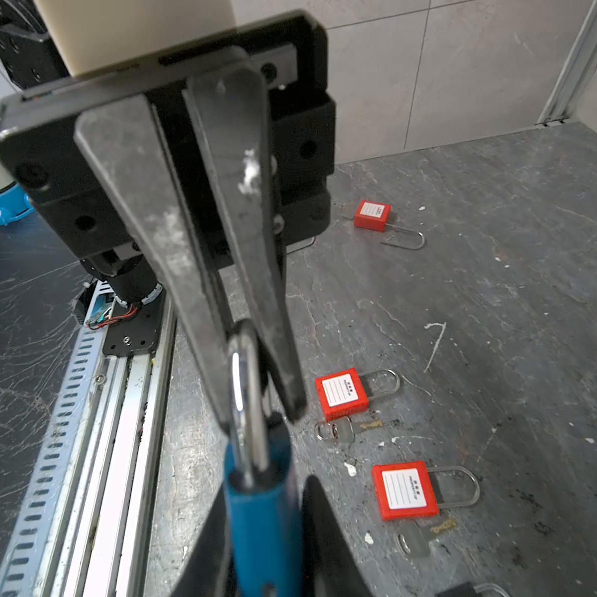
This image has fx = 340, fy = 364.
Input: Looking at the gripper, is the red padlock at (342, 393) off to its left or its right? Reply in plain English.
Output: To line up with the red padlock at (342, 393), the gripper must shift right.
Input: How much space is there between your fingertips and the small key at (335, 429)? Use mm. A rough figure will do. Reply in plain English.
Output: The distance separating the small key at (335, 429) from the fingertips is 264 mm.
Input: Going 300 mm along the direction the fingers point: short of the red padlock at (342, 393) still? (yes/no)
Output: No.
